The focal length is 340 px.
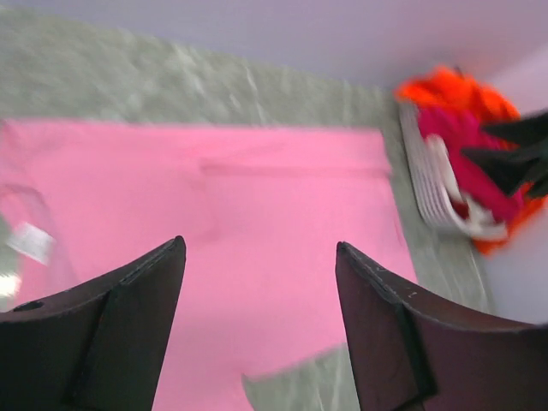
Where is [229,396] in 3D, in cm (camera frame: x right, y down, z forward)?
(-5.7, 24.7, 43.4)

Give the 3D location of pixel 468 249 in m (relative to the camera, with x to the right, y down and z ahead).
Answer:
(0.454, 0.097, 0.771)

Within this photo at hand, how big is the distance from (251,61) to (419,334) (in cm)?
60.9

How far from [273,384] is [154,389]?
40.1cm

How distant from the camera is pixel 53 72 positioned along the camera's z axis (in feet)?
1.411

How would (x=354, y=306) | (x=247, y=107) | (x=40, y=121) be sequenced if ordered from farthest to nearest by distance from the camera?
(x=247, y=107), (x=40, y=121), (x=354, y=306)

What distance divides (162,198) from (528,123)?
0.448 metres

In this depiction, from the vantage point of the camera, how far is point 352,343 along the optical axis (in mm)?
118

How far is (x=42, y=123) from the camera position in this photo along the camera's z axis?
0.409 metres

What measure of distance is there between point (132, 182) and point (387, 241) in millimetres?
466

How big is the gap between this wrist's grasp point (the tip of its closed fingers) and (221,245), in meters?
0.340

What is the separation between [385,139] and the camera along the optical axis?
0.724 m

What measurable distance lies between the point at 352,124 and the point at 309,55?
0.160 m

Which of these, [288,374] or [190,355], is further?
[288,374]

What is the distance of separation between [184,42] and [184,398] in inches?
20.49

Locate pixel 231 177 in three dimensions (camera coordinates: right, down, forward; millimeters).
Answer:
(-63, -46, 517)

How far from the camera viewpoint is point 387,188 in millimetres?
685

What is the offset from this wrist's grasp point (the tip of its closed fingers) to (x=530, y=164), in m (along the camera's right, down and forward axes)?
(0.267, -0.061, 0.186)

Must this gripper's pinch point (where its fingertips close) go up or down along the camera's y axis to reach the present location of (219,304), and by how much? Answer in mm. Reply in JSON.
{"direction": "down", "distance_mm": 115}

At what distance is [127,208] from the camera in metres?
0.432

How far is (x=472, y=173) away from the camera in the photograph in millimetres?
622

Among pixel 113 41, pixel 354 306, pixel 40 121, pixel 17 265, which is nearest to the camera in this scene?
pixel 354 306

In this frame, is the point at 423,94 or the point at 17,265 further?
the point at 423,94

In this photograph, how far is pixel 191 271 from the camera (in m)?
0.450

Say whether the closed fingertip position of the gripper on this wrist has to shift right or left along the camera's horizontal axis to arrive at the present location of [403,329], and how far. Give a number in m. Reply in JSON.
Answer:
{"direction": "right", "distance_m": 0.034}

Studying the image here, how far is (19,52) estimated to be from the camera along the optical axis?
417 millimetres

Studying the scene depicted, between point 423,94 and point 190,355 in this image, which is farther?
point 423,94
